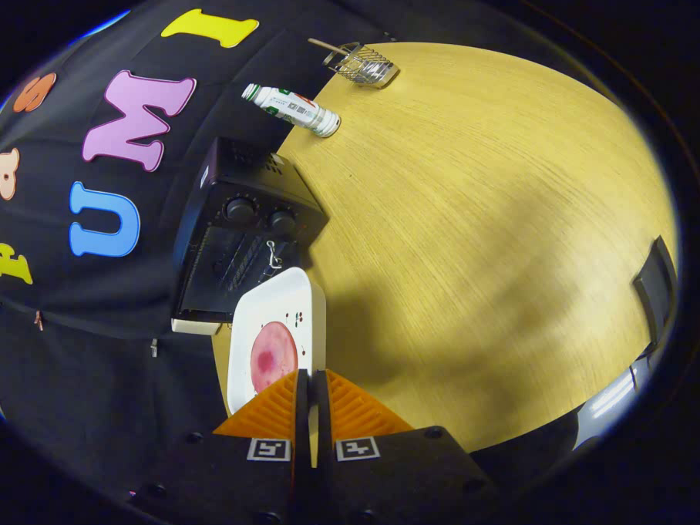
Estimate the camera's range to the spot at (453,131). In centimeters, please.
25.2
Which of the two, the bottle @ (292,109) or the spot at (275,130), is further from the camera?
spot at (275,130)
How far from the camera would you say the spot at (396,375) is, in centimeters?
26.8
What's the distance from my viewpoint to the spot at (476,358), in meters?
0.209
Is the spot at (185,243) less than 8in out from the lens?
No.
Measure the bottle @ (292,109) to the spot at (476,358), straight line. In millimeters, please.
485
